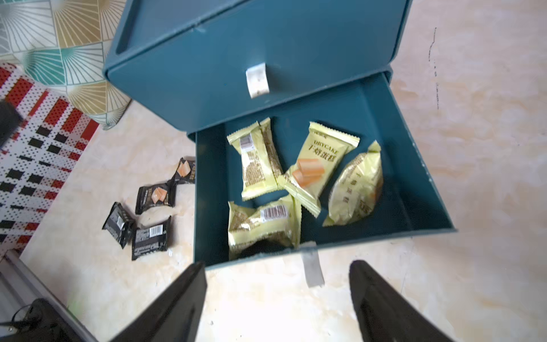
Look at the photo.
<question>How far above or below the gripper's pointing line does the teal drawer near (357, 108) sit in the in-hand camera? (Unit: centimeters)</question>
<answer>up 4.8 centimetres</answer>
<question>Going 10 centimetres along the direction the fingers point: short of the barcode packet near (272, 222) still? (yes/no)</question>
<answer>no</answer>
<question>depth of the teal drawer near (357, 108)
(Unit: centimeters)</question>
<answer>21.3 centimetres</answer>
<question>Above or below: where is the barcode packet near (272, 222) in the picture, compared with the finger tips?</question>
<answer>above</answer>
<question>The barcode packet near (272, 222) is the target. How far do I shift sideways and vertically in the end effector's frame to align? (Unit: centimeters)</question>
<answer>left 0.3 centimetres; down 3.5 centimetres</answer>
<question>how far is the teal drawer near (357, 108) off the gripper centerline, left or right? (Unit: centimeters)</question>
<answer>right 9.1 centimetres</answer>
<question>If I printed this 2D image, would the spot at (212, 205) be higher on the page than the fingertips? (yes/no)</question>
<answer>yes</answer>
